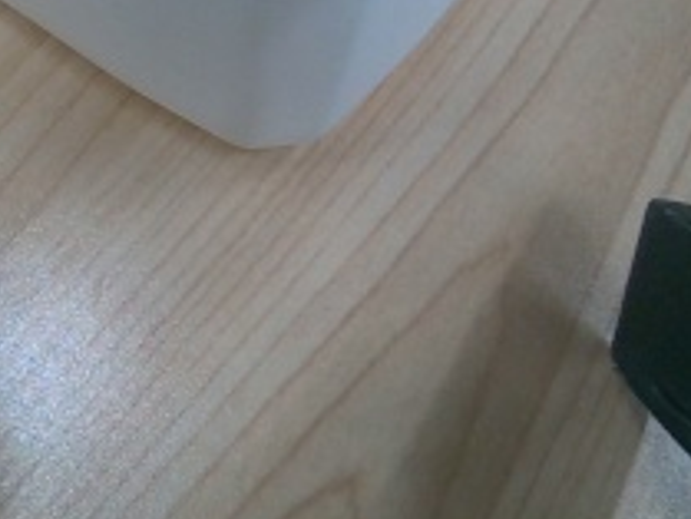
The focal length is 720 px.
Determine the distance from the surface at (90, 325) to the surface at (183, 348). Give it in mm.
13 mm
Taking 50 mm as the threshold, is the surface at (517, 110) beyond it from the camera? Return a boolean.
true
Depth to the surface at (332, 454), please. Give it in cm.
9.6 cm
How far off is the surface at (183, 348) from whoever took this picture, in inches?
3.8 in
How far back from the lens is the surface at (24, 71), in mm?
107 mm
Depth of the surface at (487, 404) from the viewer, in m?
0.102 m
